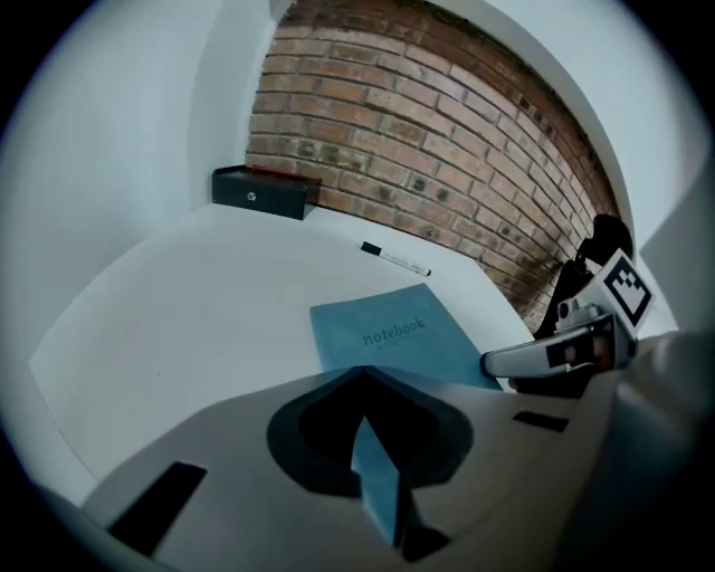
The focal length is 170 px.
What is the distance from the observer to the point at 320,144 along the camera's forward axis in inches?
14.24

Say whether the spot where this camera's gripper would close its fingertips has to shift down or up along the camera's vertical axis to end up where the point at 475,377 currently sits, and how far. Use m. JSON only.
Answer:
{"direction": "down", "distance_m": 0.035}

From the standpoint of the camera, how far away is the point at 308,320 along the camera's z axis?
17.0 centimetres

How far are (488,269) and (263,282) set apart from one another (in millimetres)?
748

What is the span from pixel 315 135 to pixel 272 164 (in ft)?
0.482

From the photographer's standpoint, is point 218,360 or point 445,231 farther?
point 445,231

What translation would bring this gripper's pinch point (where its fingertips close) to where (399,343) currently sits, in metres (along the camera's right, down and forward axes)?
(0.028, 0.000, 0.039)

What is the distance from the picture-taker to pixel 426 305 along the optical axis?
0.602 ft

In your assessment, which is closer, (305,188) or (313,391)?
(313,391)

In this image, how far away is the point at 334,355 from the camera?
14.1 centimetres

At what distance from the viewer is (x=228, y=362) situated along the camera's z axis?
0.111 m

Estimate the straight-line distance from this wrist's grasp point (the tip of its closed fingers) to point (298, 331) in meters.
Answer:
0.082

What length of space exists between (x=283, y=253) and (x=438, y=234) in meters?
0.472

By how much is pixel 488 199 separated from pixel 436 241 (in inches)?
8.82

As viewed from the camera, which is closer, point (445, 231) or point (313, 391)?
point (313, 391)

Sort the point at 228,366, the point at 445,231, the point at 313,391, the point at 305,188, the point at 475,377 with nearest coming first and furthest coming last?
the point at 313,391
the point at 228,366
the point at 475,377
the point at 305,188
the point at 445,231

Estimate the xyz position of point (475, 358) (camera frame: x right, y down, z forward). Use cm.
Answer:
(11.6, 7.4, 14.4)

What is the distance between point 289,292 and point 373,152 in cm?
41.9

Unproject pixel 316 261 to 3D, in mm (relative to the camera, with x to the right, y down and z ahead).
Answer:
(-66, -36, 251)

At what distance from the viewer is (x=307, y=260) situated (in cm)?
24.6

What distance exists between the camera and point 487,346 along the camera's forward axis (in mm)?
215

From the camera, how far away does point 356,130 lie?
1.117ft

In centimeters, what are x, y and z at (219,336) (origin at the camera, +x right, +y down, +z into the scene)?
(-12.6, 4.6, 12.3)

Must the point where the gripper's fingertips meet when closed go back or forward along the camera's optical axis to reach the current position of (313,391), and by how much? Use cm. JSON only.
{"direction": "back", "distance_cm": 3.4}

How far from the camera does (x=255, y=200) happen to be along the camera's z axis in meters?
0.317

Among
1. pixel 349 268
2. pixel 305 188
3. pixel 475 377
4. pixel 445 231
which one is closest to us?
pixel 475 377
